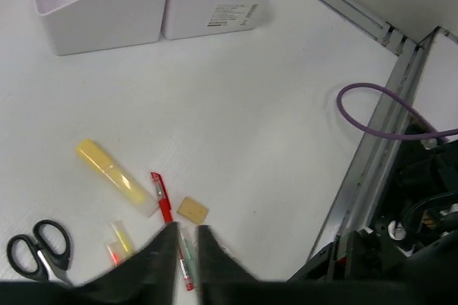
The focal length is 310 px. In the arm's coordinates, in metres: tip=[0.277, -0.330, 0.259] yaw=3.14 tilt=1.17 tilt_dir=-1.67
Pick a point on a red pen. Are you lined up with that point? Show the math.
Red pen: at (164, 205)
Spot straight below the gripper: (149, 261)
Error right in the picture ≈ 0.016 m
Error up in the picture ≈ 0.065 m
Picture right, in the arm's axes = (cos(yaw), sin(yaw)) = (cos(3.14), sin(3.14)) = (-1.000, 0.002)
Picture up, in the arm's axes = (-sin(yaw), cos(yaw)) = (-0.002, -1.000)
Move = error right · picture right + error up · picture up = 0.016 · (-1.000, 0.002) + 0.065 · (-0.002, -1.000) = (-0.016, -0.065) m
New position = tip + move = (0.277, -0.330) + (-0.016, -0.065) = (0.261, -0.395) m
Length of the move = √((-0.016)² + (-0.065)²) = 0.067 m
Lined up (within 0.02 m)? 0.067 ≥ 0.02, so no
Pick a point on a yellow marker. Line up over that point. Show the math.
Yellow marker: at (93, 155)
Spot straight below the gripper: (149, 261)
Error right in the picture ≈ -0.071 m
Error up in the picture ≈ 0.117 m
Picture right, in the arm's axes = (cos(yaw), sin(yaw)) = (cos(3.14), sin(3.14)) = (-1.000, 0.002)
Picture up, in the arm's axes = (-sin(yaw), cos(yaw)) = (-0.002, -1.000)
Move = error right · picture right + error up · picture up = -0.071 · (-1.000, 0.002) + 0.117 · (-0.002, -1.000) = (0.071, -0.117) m
New position = tip + move = (0.277, -0.330) + (0.071, -0.117) = (0.348, -0.447) m
Length of the move = √(0.071² + (-0.117)²) = 0.137 m
Lined up before moving (within 0.02 m)? 0.137 ≥ 0.02, so no
